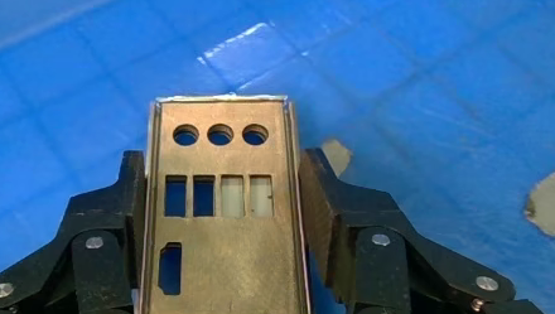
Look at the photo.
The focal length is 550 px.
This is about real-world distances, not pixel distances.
The estimated distance from point column 367, row 170 to point column 177, row 32 is 3.5 in.
In the real scene, point column 220, row 75 and point column 327, row 300 are separated by 3.4 in, point to point.
The distance between the lens and point column 177, row 32 is 8.1 in.
The distance between the lens and point column 473, row 191 is 7.3 in.
From where the picture was taken, point column 220, row 75 is about 7.8 in away.
